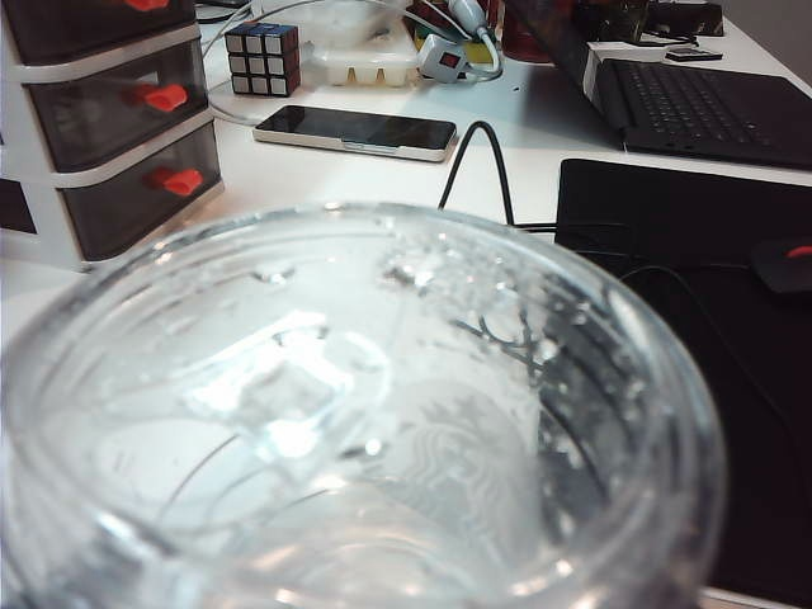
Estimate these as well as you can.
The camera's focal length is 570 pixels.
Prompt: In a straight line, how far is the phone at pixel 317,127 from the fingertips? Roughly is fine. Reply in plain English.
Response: Something like 441 mm.

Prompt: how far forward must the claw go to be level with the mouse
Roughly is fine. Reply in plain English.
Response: That'd be 224 mm.

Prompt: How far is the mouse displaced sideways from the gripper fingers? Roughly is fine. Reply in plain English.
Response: For the mouse: 205 mm to the right.

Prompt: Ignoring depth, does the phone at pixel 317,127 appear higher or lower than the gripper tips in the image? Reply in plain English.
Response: The phone at pixel 317,127 is higher in the image.

